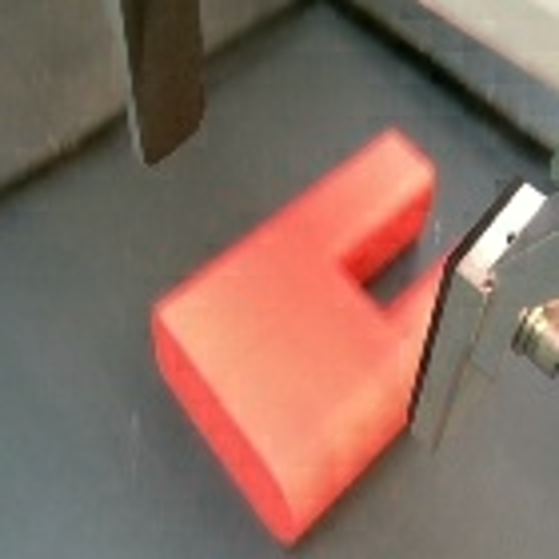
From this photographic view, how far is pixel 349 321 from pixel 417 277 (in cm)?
5.3

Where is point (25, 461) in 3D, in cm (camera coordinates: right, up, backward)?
(-7.3, -3.9, -17.4)

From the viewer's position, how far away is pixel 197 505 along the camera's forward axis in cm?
17.1

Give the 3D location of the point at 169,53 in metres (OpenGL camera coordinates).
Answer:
(-0.028, 0.042, -0.162)

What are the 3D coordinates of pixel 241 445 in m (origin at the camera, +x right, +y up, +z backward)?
(-0.010, -0.033, -0.160)

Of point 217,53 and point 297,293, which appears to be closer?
point 297,293

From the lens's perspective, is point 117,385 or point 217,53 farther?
point 217,53

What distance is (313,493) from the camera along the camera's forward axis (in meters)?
0.155

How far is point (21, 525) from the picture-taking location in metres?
0.164

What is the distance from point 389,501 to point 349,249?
5.9 centimetres

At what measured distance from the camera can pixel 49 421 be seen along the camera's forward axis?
0.182 meters

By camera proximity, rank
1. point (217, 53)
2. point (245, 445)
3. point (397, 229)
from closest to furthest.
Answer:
1. point (245, 445)
2. point (397, 229)
3. point (217, 53)

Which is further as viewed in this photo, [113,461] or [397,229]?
[397,229]

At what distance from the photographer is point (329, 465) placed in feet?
0.517

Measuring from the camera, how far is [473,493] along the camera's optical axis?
0.179m

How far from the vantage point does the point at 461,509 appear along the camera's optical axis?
0.176 meters

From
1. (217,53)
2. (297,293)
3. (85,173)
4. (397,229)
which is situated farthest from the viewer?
(217,53)

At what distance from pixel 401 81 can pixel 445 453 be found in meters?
0.142

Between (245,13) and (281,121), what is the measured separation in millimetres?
44

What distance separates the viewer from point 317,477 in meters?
0.155

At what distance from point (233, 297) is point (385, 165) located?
0.068 metres

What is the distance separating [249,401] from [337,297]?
0.038 m

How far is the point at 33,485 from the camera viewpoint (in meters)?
0.171
